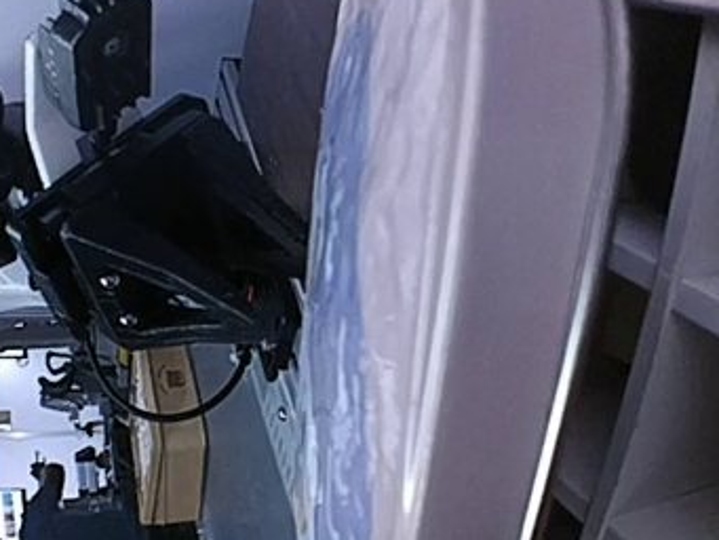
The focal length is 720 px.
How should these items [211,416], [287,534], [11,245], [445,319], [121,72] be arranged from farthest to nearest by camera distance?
[211,416]
[287,534]
[11,245]
[121,72]
[445,319]

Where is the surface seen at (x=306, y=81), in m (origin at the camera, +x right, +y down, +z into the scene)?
(-0.032, -0.112, 0.416)

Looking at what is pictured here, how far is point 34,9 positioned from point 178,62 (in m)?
0.145

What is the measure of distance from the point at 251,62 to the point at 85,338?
319mm

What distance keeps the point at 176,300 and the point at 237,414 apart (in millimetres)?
349

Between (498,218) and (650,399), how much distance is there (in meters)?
0.072

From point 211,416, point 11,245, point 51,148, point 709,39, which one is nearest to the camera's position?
point 709,39

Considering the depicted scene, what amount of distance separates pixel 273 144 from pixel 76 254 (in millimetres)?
256

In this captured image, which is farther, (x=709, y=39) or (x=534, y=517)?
(x=709, y=39)

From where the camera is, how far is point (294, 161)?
44.2cm

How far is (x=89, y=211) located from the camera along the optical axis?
0.248 meters

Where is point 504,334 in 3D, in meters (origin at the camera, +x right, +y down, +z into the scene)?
(0.012, 0.005, 0.056)

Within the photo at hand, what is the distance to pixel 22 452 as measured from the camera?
3.526 metres

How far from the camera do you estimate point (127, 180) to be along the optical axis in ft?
0.853

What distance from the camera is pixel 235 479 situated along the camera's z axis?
2.066 ft

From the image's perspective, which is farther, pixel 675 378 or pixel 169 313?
pixel 169 313

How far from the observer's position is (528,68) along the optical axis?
0.167ft

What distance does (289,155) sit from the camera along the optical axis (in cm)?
44.8

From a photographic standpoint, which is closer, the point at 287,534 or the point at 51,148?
the point at 51,148

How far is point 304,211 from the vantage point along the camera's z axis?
42.4 centimetres

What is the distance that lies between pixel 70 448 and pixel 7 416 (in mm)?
416

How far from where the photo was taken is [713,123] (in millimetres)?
94

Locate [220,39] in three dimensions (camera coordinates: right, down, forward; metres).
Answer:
(-0.128, -0.209, 0.623)
